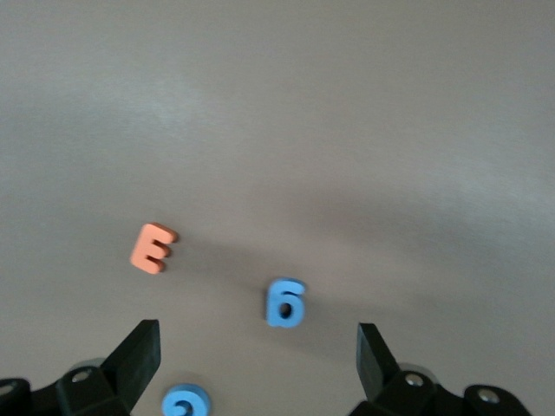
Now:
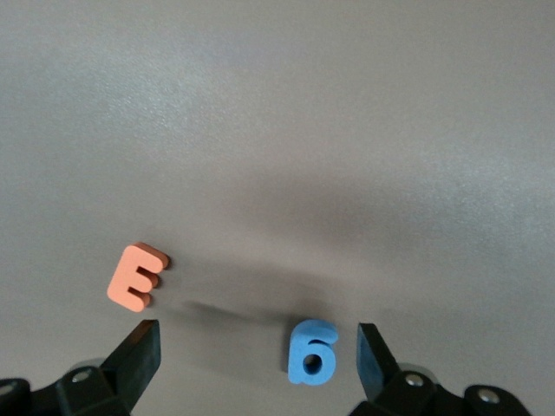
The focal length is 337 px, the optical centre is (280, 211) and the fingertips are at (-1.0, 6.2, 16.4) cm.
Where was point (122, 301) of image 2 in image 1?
[141, 265]
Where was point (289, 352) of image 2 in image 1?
[267, 302]
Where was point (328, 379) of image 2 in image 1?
[298, 322]
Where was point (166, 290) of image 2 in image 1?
[176, 258]
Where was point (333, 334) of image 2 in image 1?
[301, 287]
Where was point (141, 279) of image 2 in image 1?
[156, 249]
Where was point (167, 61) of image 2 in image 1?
[172, 89]
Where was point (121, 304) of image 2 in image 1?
[141, 268]
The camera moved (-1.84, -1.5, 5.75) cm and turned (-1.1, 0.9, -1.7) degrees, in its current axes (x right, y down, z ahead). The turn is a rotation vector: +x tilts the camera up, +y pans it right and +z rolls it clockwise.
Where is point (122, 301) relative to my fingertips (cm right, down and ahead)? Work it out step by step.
Match in image 1: (141, 265)
Lens distortion: small
Without the rotation = (141, 265) rotated by (1.1, -0.9, 1.7) degrees = (134, 254)
Shift in y = 254 - 301 = -47 px
Pixels from centre = 254 - 211 = 43 px
Depth = (focal length * move down - pixels from centre * move ahead) / shift = (337 * (-1.5) - 43 * 5.75) / (-47) = (-505.5 - 247.25) / (-47) = -752.75 / (-47) = 16.0 cm
Right of the camera = (x - centre x) * depth / focal length = (122 - 280) * 16.0 / 337 = -7.5 cm
Down from the camera = (y - centre y) * depth / focal length = (301 - 211) * 16.0 / 337 = 4.3 cm
Offset = (right, down, depth) - fingertips = (-7.5, 4.3, 16.0) - (-1.0, 6.2, 16.4) = (-6.5, -1.9, -0.4) cm
Is that point where the fingertips would close? no
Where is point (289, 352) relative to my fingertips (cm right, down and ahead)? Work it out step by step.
Match in image 1: (267, 302)
Lens distortion: small
Without the rotation = (267, 302) rotated by (1.1, -0.9, 1.7) degrees = (259, 295)
Shift in y = 295 - 352 = -57 px
Pixels from centre = 295 - 211 = 84 px
Depth = (focal length * move down - pixels from centre * move ahead) / shift = (337 * (-1.5) - 84 * 5.75) / (-57) = (-505.5 - 483) / (-57) = -988.5 / (-57) = 17.3 cm
Right of the camera = (x - centre x) * depth / focal length = (289 - 280) * 17.3 / 337 = 0.5 cm
Down from the camera = (y - centre y) * depth / focal length = (352 - 211) * 17.3 / 337 = 7.2 cm
Offset = (right, down, depth) - fingertips = (0.5, 7.2, 17.3) - (-1.0, 6.2, 16.4) = (1.5, 1.0, 0.9) cm
Is that point where the fingertips would close? maybe
